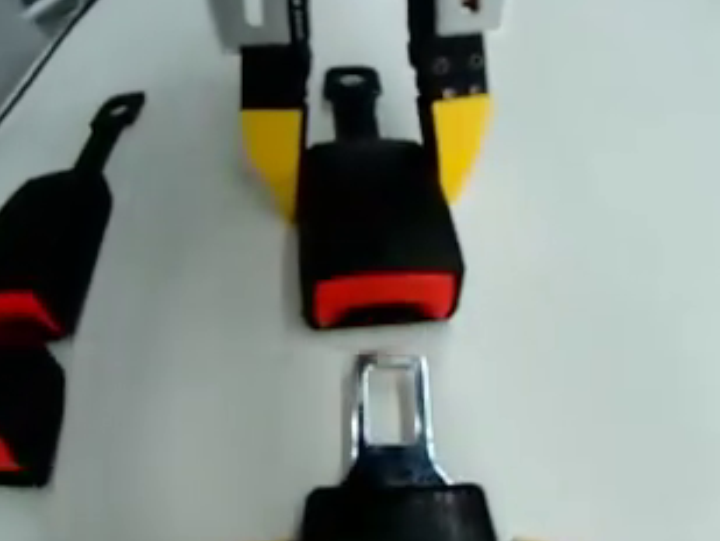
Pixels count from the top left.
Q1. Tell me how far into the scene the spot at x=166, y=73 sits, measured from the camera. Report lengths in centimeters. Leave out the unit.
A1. 26.6

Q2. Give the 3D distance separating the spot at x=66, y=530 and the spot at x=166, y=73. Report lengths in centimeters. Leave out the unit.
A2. 24.9

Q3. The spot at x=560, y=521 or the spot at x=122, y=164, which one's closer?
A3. spot at x=560, y=521

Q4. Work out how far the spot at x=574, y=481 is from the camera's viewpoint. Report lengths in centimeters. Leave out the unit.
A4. 13.4

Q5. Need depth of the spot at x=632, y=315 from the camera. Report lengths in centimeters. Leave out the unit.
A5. 17.0

